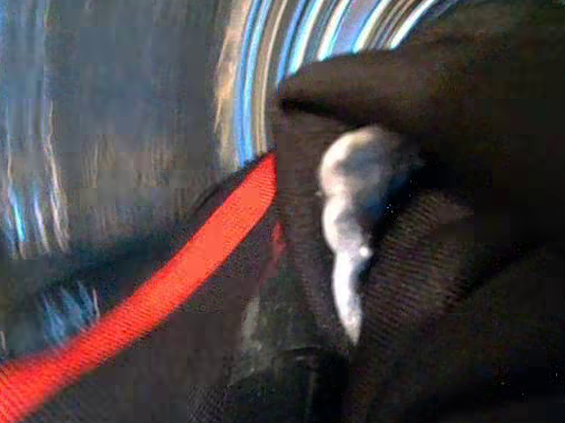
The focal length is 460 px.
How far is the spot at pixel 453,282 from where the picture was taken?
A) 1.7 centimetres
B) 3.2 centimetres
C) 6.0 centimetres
C) 6.0 centimetres
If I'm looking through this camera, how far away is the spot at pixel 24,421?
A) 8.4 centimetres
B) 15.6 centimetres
A) 8.4 centimetres
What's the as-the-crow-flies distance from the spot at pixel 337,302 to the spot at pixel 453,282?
1.6 centimetres.
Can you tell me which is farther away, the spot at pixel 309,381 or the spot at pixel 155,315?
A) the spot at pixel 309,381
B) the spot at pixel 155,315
B) the spot at pixel 155,315
